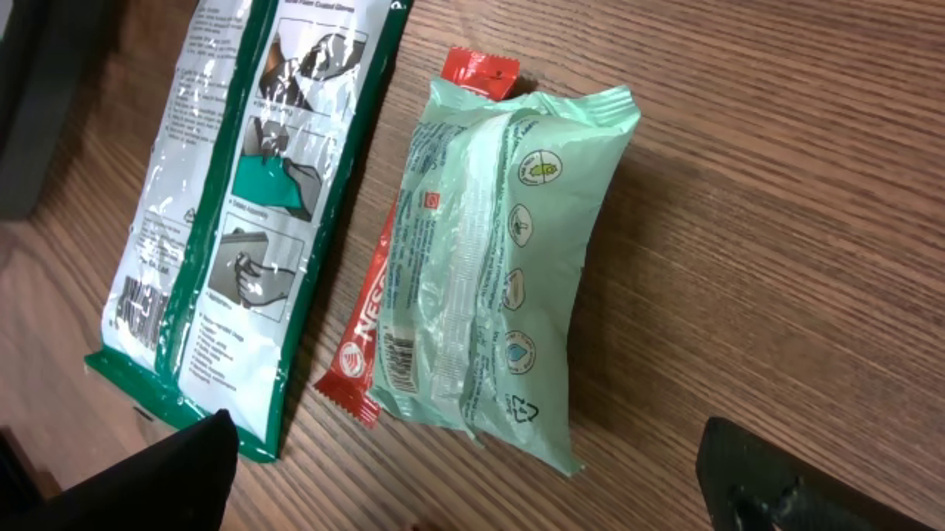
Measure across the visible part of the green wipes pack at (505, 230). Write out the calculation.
Actual size ≈ 11.1 cm
Edges: (471, 433), (529, 95)
Size in the image = √((529 − 471)² + (433 − 95)²) = 343 px
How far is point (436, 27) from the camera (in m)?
0.20
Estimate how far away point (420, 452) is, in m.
0.19
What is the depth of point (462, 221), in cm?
14.9
